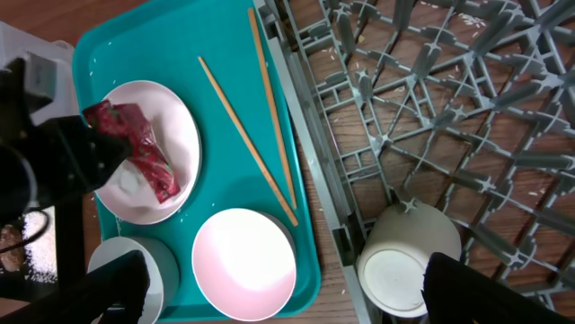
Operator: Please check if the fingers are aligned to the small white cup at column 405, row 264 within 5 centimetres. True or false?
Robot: false
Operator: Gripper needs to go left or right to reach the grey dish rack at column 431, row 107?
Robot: right
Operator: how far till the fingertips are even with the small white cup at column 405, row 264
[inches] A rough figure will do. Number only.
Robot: 3
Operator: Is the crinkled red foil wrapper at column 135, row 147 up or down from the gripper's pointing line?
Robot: down
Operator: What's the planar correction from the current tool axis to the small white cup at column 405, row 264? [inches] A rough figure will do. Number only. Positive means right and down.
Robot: 3, 3
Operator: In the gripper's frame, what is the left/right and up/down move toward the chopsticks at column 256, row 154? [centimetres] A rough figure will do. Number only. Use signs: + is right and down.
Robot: -4, 6
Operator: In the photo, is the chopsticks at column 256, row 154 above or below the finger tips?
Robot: above
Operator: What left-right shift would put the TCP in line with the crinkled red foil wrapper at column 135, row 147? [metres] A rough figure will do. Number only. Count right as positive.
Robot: -0.18
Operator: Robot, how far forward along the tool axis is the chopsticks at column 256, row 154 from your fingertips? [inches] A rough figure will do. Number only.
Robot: 10
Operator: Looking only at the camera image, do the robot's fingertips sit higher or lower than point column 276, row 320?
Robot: higher
